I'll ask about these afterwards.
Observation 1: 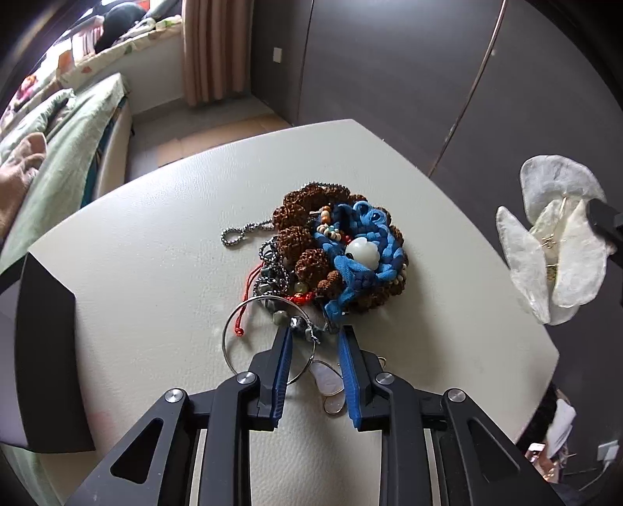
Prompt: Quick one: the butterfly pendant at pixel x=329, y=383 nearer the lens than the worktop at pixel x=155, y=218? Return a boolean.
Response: True

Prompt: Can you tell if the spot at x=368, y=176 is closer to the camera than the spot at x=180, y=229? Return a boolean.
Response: False

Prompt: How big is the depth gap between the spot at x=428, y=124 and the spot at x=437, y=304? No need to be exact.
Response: 334 millimeters.

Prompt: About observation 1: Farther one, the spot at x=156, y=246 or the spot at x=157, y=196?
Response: The spot at x=157, y=196.

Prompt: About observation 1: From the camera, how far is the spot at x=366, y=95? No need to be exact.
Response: 592 millimeters.

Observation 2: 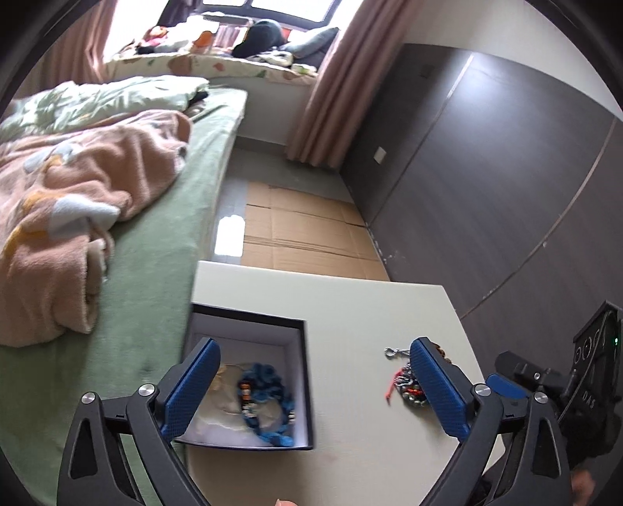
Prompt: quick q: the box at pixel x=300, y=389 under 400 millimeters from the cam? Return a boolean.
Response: True

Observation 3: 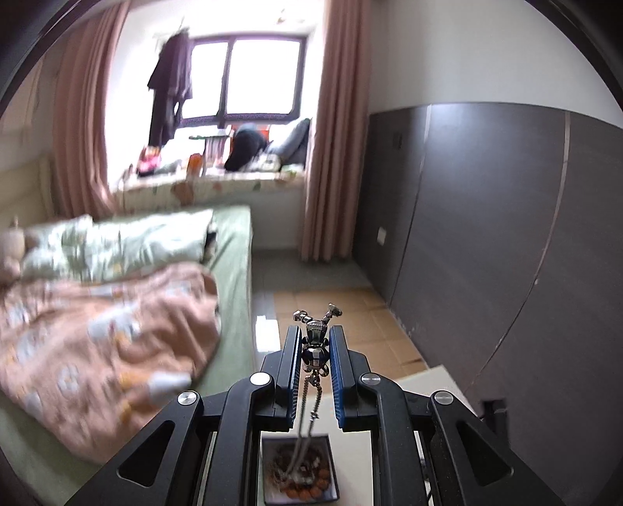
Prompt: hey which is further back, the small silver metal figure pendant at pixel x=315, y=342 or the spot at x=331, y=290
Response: The spot at x=331, y=290.

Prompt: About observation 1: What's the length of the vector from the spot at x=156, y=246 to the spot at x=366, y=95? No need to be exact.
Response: 750 millimeters.

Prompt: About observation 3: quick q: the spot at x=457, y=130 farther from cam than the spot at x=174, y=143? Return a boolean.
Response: False

